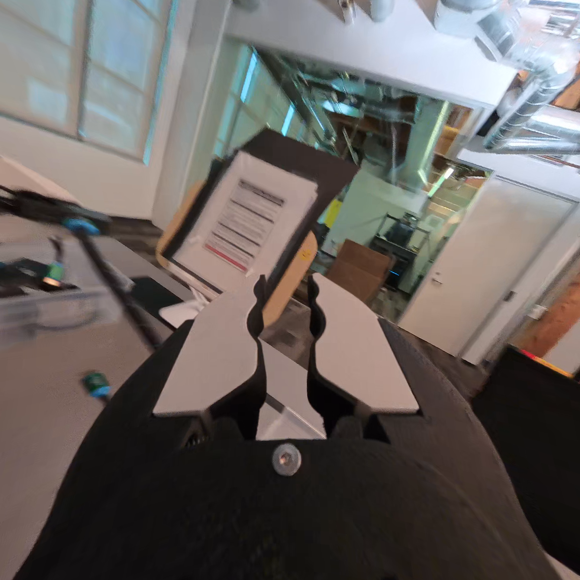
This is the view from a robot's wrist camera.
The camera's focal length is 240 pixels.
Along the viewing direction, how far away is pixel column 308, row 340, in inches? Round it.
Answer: Pixel column 308, row 340 sits about 92 inches away.
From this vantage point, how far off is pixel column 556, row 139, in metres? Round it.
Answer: Close to 2.45 metres.
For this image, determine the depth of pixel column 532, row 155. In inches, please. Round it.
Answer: The depth is 114 inches.
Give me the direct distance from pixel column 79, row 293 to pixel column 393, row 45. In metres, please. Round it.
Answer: Looks like 3.14 metres.
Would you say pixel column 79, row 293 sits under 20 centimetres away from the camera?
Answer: nope
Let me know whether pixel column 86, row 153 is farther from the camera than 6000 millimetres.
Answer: nope
